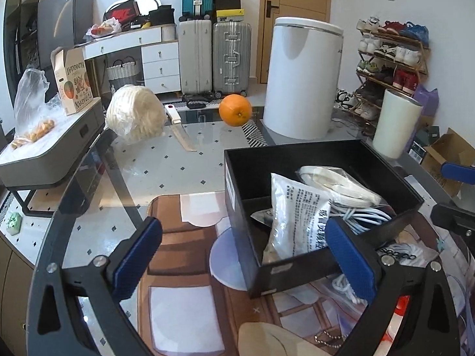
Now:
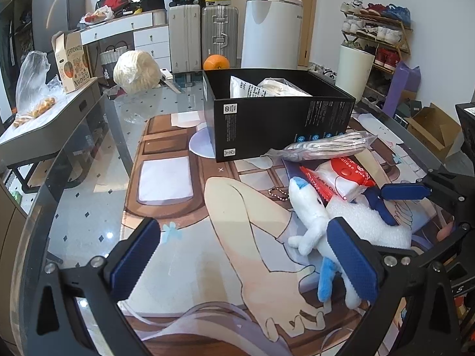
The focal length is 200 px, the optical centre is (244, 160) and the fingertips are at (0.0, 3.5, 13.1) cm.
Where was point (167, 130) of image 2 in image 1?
[177, 230]
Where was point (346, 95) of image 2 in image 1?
[417, 198]
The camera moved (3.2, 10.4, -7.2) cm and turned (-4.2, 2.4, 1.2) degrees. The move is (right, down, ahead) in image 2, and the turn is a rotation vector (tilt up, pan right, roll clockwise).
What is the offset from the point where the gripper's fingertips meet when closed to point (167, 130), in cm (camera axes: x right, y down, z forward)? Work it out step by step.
Same point in image 1: (177, 230)
Lens distortion: too large to triangulate
Depth ≈ 26.8 cm
Right of the camera ≈ -11.0 cm
Down from the camera ≈ -4.3 cm
From the fingertips = (right, down, depth) − fingertips = (-11.0, -4.3, 26.8) − (0.0, 3.5, 13.1) = (-11.0, -7.8, 13.7) cm
If I closed now, would that point be between the fingertips? no
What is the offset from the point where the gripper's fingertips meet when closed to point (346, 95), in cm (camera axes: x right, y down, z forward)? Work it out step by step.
Same point in image 1: (417, 198)
Lens distortion: too large to triangulate
Depth ≈ 22.7 cm
Right of the camera ≈ 13.3 cm
Down from the camera ≈ -8.5 cm
From the fingertips = (right, down, depth) − fingertips = (13.3, -8.5, 22.7) − (0.0, 3.5, 13.1) = (13.3, -12.0, 9.6) cm
If I closed now, would that point be between the fingertips? no
